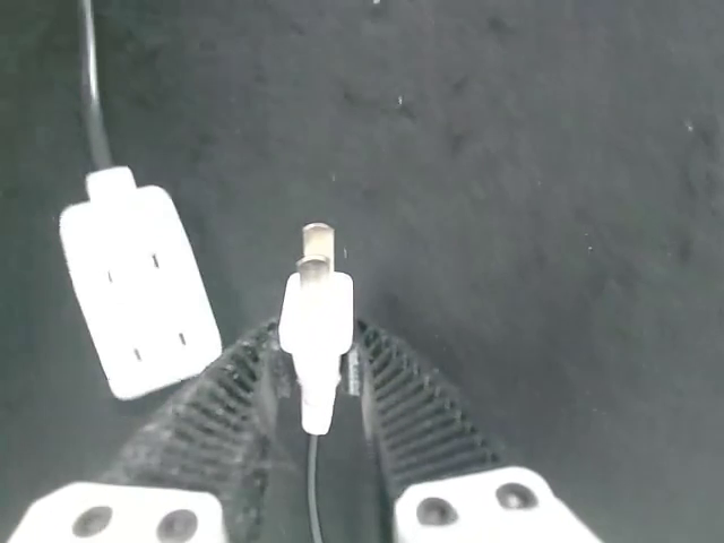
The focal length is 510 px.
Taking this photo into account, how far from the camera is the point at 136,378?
149 mm

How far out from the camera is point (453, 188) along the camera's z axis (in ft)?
0.573

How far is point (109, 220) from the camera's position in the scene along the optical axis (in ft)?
0.478

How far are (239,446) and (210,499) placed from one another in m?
0.013

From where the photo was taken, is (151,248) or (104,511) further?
(151,248)

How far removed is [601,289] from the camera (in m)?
0.190

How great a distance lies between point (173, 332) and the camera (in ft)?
0.497

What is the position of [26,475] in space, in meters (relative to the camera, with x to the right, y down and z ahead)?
(-0.095, 0.061, 0.149)

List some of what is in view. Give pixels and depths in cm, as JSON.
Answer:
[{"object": "white outlet block", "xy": [138, 296], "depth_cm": 14.9}, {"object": "white two-prong plug", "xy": [315, 320], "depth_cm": 11.3}]

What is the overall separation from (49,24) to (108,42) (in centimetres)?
1.6

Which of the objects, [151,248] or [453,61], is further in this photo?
[453,61]

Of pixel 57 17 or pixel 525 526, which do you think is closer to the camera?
pixel 525 526

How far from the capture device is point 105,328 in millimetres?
147

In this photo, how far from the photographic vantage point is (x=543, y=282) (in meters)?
0.184

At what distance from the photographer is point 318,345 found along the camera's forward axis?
0.114 metres

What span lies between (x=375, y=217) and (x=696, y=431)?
0.509ft

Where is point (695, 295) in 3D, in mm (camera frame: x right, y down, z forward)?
(131, 12, 199)

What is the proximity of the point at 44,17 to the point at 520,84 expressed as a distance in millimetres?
149
